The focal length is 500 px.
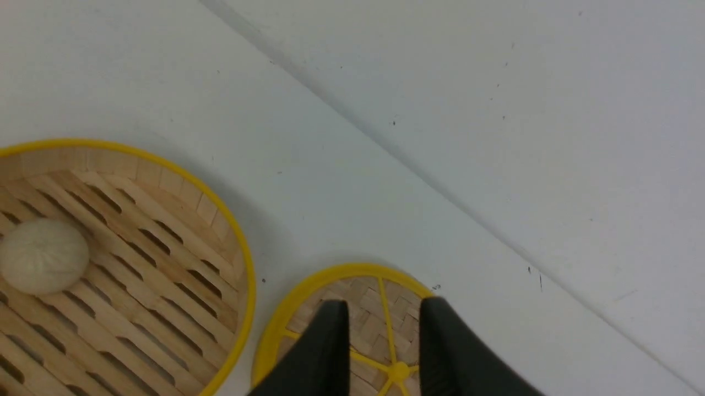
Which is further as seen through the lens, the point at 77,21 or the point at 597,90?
the point at 77,21

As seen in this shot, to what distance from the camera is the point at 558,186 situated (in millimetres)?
551

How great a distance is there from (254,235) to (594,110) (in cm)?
34.8

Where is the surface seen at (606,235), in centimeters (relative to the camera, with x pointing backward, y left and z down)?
(-56.0, -27.2, 3.1)

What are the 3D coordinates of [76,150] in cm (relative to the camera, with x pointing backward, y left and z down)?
(-37.6, 21.4, -4.3)

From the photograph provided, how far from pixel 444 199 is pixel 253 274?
1.022 ft

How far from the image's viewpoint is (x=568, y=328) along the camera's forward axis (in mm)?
600

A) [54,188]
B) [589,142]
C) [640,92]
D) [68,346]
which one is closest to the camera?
[68,346]

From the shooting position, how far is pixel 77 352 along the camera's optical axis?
33.9 centimetres

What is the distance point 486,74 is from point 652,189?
0.202 m

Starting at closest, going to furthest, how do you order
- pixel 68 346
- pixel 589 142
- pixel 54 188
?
pixel 68 346, pixel 54 188, pixel 589 142

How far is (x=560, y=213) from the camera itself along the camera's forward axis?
0.570 metres

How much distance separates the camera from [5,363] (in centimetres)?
32.1

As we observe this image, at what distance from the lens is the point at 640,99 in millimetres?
456

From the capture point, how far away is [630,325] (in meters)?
0.623

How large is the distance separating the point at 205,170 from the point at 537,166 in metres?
0.350

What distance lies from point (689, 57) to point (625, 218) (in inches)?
7.14

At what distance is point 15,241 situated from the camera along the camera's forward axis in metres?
0.330

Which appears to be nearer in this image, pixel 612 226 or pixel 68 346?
pixel 68 346

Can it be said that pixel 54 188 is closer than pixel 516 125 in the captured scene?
Yes

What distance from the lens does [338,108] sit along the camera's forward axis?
0.624 meters

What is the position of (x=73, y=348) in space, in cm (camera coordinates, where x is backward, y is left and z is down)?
(-33.9, 19.5, 9.6)

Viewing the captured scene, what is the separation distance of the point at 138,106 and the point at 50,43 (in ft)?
0.336
